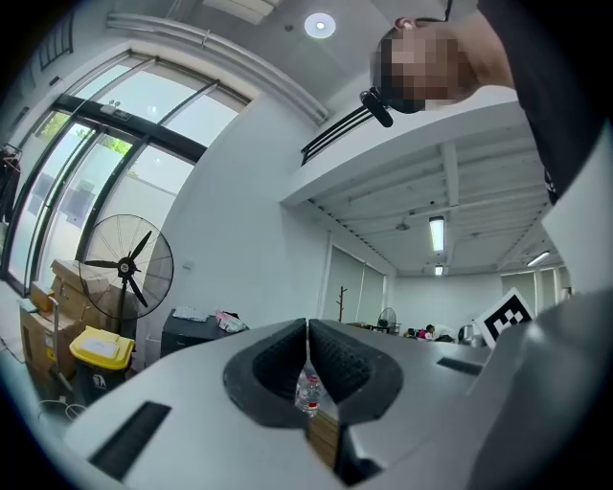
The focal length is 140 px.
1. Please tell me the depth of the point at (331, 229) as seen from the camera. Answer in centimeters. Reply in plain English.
The point at (331, 229) is at a depth of 296 centimeters.
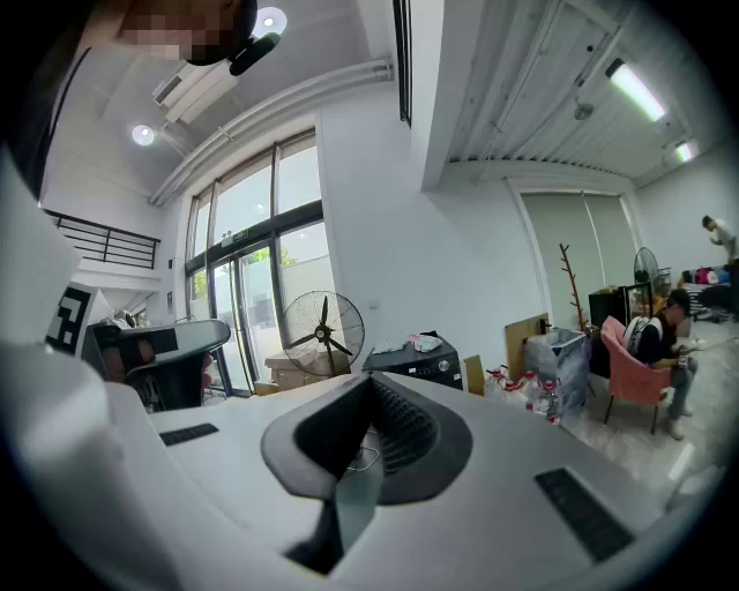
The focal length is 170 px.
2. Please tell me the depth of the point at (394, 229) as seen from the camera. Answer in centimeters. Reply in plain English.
The point at (394, 229) is at a depth of 200 centimeters.
